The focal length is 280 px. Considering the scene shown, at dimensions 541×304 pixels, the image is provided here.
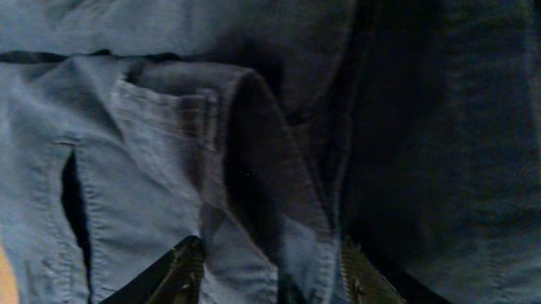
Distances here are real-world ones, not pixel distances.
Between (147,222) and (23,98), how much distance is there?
0.254 feet

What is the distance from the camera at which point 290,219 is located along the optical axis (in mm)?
90

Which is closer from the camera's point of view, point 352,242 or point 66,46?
point 352,242

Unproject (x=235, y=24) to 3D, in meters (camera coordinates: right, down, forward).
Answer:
(-0.010, -0.034, 0.072)

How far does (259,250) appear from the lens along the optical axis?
0.092 metres

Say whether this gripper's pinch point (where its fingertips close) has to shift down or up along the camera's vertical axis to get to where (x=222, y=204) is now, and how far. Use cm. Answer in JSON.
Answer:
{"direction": "up", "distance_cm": 1.8}

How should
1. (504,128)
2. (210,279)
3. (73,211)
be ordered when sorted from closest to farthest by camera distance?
(504,128), (210,279), (73,211)

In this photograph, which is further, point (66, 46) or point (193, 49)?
point (66, 46)

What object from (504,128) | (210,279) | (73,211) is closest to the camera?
(504,128)

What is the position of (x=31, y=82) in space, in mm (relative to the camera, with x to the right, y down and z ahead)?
(-102, -30, 115)

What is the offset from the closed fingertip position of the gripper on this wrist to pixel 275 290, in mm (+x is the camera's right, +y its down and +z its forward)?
(2, 16, 2)

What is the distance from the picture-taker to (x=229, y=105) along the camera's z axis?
67 millimetres

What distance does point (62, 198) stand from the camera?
0.412ft

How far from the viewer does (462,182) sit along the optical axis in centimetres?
7.6

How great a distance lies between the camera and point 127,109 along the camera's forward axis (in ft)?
0.264

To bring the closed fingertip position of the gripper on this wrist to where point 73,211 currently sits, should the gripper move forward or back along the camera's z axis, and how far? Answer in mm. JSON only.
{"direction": "forward", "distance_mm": 30}

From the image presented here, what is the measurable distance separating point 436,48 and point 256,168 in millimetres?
58

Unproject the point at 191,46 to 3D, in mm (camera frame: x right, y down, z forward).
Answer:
(-23, -30, 78)

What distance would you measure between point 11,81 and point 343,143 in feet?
0.481

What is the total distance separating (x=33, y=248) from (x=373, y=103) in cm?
17.1

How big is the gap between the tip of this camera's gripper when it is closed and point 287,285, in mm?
16

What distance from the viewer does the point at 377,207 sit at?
87 millimetres

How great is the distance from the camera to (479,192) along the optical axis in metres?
0.076

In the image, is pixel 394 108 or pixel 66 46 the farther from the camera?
pixel 66 46

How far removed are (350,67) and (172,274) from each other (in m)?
0.072

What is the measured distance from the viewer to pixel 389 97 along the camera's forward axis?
0.077 m

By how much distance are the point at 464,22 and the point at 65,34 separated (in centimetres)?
13.1
